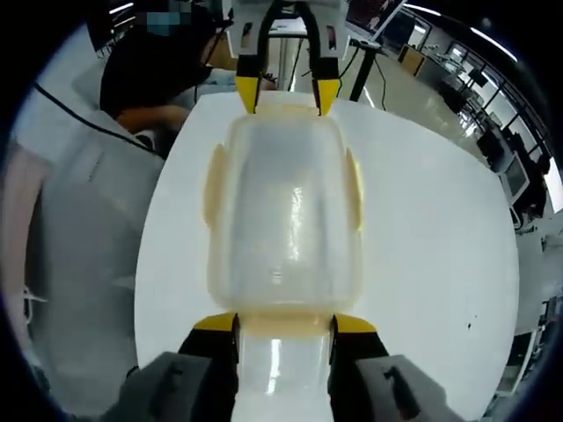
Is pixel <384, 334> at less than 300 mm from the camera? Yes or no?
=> Yes
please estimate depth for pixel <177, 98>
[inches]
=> Looks like 19.3 in.
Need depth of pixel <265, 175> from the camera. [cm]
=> It's about 18.9 cm away.
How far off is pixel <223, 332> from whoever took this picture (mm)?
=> 80 mm, roughly.
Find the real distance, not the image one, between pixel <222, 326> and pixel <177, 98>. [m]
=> Somewhere around 0.768 m.
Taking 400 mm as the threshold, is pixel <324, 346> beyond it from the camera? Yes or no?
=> No
